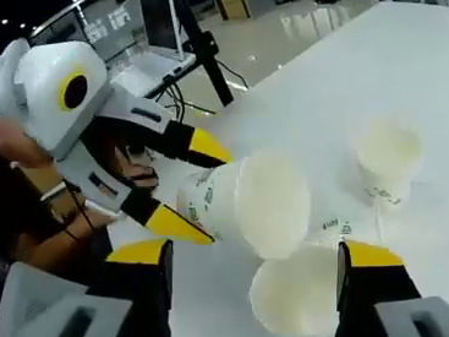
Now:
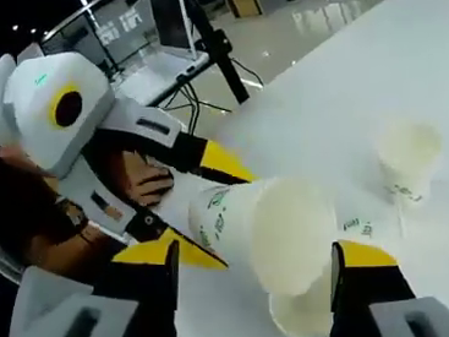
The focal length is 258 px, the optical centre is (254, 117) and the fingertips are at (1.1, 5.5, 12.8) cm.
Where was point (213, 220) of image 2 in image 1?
[203, 194]
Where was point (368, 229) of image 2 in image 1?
[347, 229]
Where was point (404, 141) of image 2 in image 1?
[385, 143]
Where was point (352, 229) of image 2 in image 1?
[332, 229]
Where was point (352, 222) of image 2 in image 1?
[332, 222]
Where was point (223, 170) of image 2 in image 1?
[209, 154]
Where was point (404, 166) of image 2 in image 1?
[384, 168]
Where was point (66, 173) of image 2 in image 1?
[65, 155]
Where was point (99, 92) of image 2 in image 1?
[101, 80]
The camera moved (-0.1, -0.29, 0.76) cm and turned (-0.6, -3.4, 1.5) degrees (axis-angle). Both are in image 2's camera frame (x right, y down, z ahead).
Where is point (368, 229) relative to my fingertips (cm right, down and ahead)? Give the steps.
Same point in image 1: (347, 229)
Lens distortion: too large to triangulate
Depth ≈ 19.2 cm
Right of the camera ≈ 9.9 cm
Down from the camera ≈ 9.8 cm
Offset = (right, down, depth) − fingertips = (9.9, 9.8, 19.2) − (1.1, 5.5, 12.8) = (8.8, 4.3, 6.4) cm
Is that point where the fingertips would close? no
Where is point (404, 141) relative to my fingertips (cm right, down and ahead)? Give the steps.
Same point in image 1: (385, 143)
Lens distortion: too large to triangulate
Depth ≈ 22.9 cm
Right of the camera ≈ 15.3 cm
Down from the camera ≈ 2.5 cm
Offset = (right, down, depth) − fingertips = (15.3, 2.5, 22.9) − (1.1, 5.5, 12.8) = (14.2, -3.0, 10.1) cm
Is that point where the fingertips would close? no
